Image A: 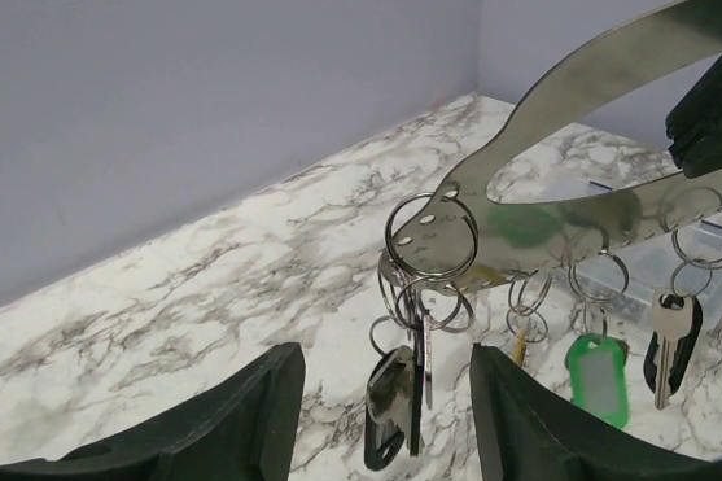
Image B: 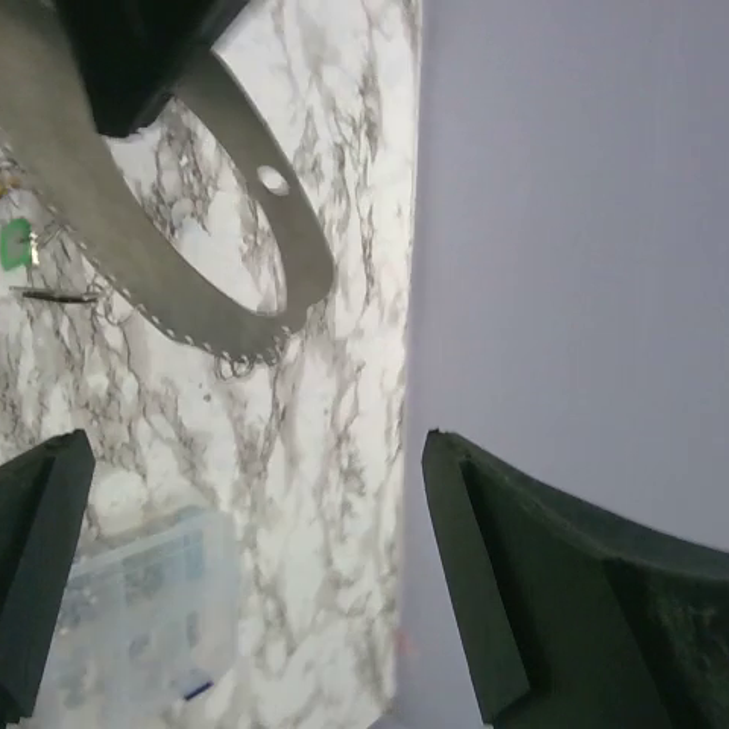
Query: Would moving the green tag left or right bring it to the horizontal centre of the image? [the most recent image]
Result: Right
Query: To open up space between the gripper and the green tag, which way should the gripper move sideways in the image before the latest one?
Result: Left
